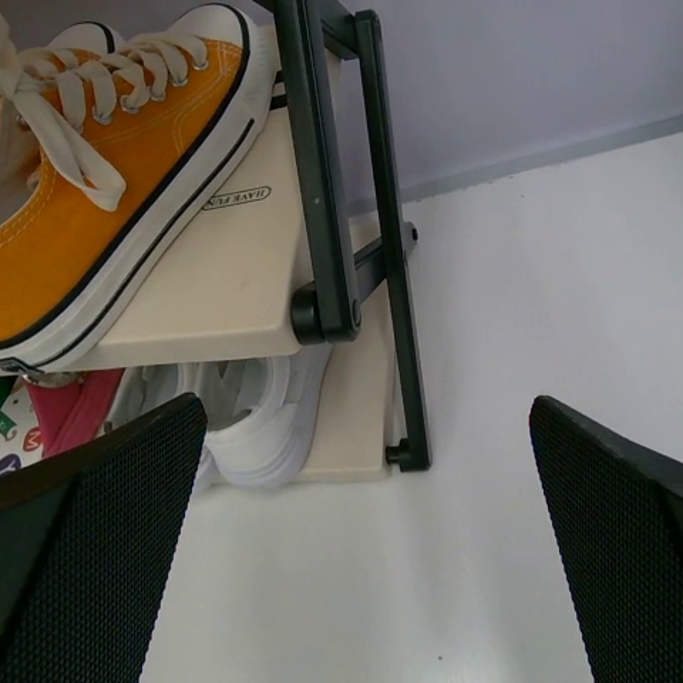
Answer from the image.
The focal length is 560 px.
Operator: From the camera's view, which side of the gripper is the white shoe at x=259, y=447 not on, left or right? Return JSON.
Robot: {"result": "right"}
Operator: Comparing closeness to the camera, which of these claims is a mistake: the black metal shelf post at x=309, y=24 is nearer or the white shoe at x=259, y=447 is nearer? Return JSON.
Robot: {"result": "the white shoe is nearer"}
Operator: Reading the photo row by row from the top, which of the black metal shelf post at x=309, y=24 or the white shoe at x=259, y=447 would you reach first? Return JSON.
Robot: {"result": "the black metal shelf post"}
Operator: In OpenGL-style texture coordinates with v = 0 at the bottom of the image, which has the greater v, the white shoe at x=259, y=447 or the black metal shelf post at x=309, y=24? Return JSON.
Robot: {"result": "the black metal shelf post"}
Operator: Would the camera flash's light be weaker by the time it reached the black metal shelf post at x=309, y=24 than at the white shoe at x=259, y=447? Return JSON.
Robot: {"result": "no"}
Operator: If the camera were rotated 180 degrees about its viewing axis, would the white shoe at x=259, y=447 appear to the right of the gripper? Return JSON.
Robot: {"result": "yes"}
